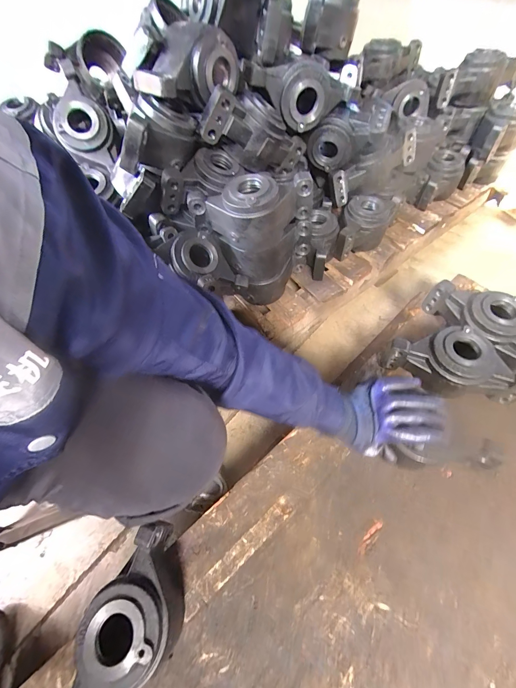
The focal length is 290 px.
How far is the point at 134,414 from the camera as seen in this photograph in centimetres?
21.5

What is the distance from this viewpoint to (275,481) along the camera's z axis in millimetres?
510

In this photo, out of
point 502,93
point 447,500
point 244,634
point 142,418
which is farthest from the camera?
point 502,93

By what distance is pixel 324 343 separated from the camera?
80.1 cm

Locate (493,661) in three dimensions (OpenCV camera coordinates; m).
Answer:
(0.312, 0.421, 0.390)

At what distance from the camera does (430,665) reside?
0.393 metres

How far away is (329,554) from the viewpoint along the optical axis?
0.456 meters

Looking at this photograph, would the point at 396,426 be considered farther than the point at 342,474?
No

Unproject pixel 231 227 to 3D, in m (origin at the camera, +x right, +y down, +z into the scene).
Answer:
(-0.048, -0.212, 0.538)

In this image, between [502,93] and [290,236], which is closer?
[290,236]

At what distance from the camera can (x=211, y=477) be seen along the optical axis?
0.840ft

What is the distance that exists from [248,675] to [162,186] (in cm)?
77.0

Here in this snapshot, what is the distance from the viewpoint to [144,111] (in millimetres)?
491

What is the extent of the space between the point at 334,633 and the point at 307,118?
0.884 m

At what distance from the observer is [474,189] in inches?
35.01

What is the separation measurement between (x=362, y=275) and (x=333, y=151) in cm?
29.3

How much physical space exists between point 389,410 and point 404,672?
0.339 meters

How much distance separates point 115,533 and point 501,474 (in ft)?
2.373

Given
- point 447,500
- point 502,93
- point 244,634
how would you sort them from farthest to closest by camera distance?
point 502,93
point 447,500
point 244,634

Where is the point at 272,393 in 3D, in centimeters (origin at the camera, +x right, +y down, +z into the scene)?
(1.7, 5.8, 34.5)

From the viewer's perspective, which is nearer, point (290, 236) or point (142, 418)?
point (142, 418)

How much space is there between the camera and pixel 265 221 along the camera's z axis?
530 mm

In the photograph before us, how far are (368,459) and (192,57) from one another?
73.4cm
